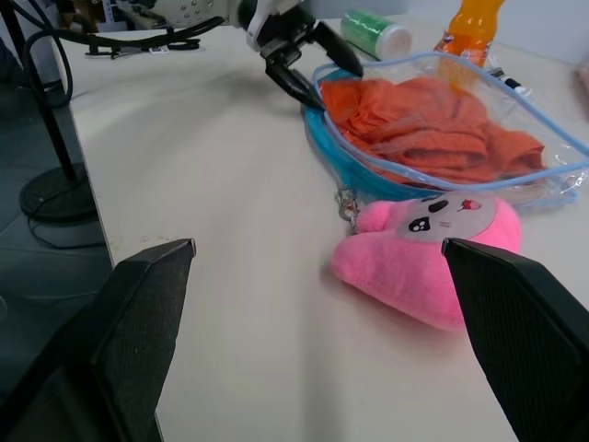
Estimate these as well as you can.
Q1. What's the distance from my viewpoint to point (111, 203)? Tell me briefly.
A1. Looking through the camera, point (111, 203) is about 10.6 inches away.

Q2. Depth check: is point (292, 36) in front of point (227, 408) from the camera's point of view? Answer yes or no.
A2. no

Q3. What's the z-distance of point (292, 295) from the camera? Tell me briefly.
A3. The depth of point (292, 295) is 8.3 inches.

